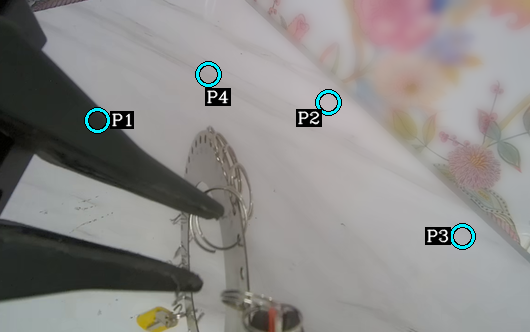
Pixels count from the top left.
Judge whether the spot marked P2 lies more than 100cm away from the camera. no
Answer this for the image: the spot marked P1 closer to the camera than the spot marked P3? yes
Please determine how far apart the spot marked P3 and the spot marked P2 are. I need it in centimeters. 32.4
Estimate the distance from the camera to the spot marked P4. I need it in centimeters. 56.4
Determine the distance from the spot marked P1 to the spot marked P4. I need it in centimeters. 50.3
